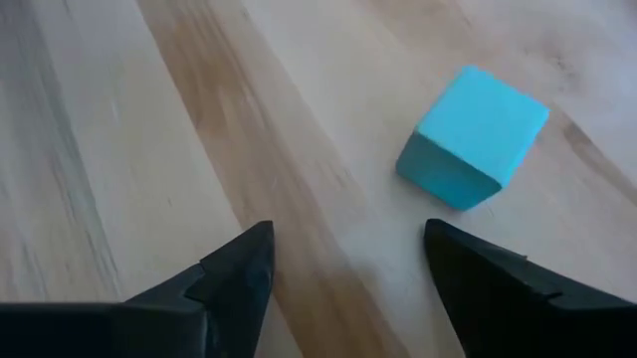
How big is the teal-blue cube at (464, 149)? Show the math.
Actual size ≈ 3.9 cm
Opposite edges: (437, 195), (506, 83)
Size in the image = √((506 − 437)² + (195 − 83)²) = 132 px
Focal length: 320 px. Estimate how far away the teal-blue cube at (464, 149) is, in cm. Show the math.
Depth = focal length × actual size / size in the image = 320 × 3.9 / 132 = 9.5 cm
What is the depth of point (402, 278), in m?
0.104
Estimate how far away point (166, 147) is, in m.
0.122
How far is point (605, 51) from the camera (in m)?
0.130
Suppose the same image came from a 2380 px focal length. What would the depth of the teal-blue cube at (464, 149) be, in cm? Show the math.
Depth = focal length × actual size / size in the image = 2380 × 3.9 / 132 = 70.3 cm
